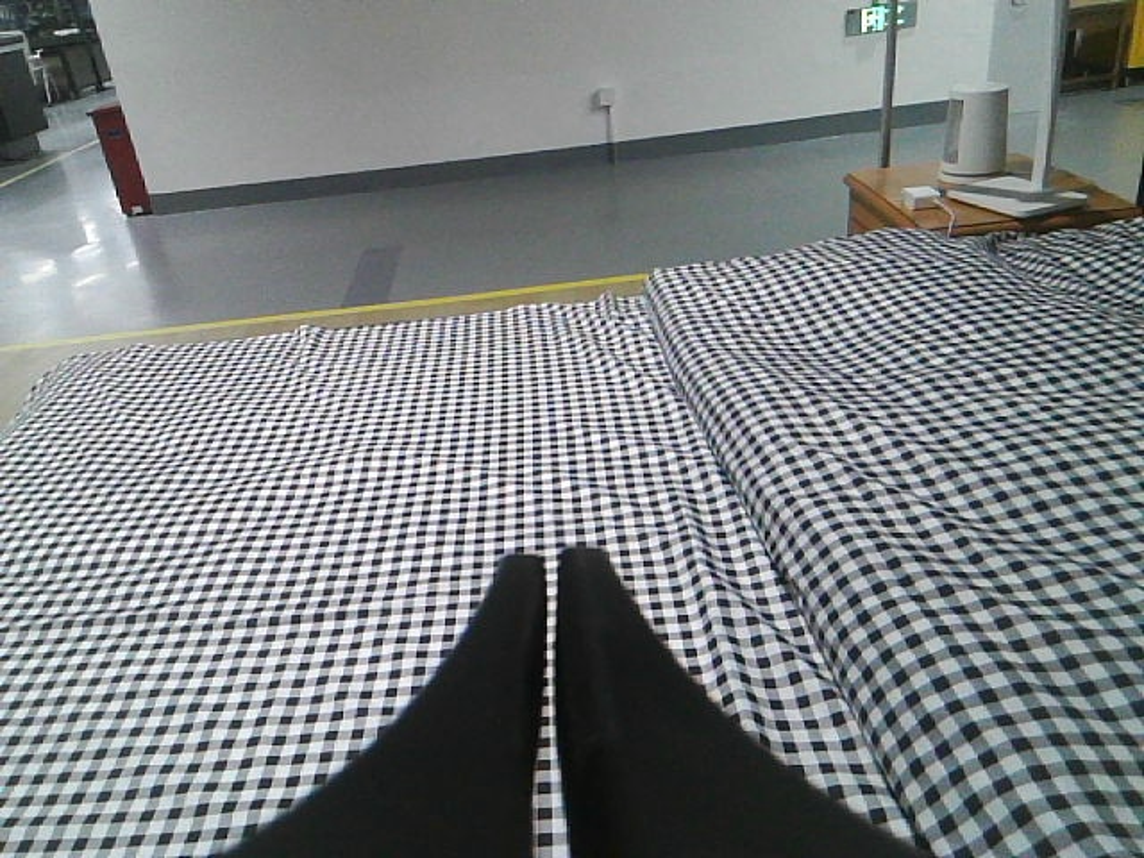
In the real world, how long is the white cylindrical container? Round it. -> 7 in or so.
